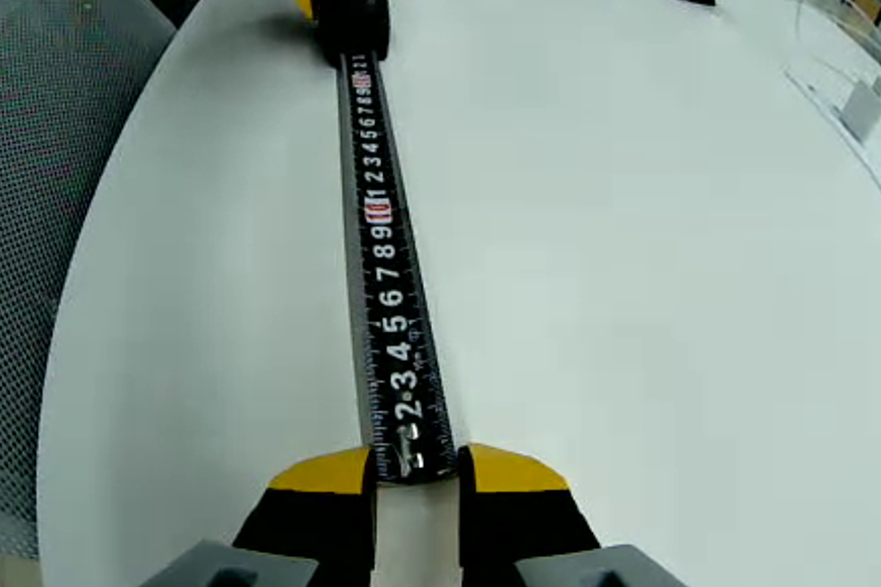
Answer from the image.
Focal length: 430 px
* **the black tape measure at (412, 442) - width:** 3 cm
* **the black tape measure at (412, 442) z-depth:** 12 cm
